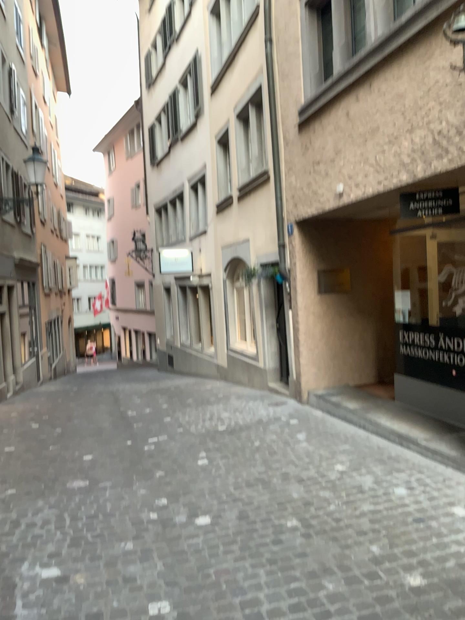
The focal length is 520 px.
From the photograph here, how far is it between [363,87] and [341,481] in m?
3.58

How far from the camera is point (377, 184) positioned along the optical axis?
4895mm

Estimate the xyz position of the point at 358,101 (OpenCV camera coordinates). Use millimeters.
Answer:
(1198, -1979, 4996)

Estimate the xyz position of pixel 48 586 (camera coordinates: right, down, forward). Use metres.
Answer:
(-1.01, 1.52, 2.85)

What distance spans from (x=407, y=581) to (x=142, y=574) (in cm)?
144

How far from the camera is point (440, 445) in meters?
4.72

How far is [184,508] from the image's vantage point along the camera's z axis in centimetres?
387

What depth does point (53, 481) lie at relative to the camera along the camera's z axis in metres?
4.54

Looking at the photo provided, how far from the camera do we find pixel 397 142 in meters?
4.59

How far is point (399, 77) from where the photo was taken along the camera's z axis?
177 inches

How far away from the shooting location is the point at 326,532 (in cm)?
330

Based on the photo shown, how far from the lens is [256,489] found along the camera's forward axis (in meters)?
4.13

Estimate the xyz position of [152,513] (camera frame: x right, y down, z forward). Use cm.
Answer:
(-59, 150, 381)

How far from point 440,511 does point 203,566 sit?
163 centimetres

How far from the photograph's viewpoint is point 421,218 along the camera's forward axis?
16.0 feet
